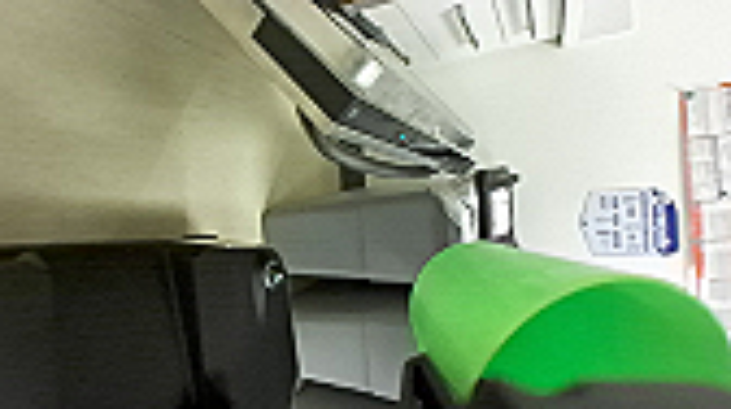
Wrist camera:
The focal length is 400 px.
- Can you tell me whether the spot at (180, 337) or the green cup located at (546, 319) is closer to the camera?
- The green cup located at (546, 319)
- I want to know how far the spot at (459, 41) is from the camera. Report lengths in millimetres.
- 1311 millimetres
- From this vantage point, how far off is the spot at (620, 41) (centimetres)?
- 124.7 centimetres
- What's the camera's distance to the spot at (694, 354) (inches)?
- 6.0 inches
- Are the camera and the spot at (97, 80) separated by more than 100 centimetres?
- No
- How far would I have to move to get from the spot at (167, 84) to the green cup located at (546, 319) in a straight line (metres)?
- 0.980 metres
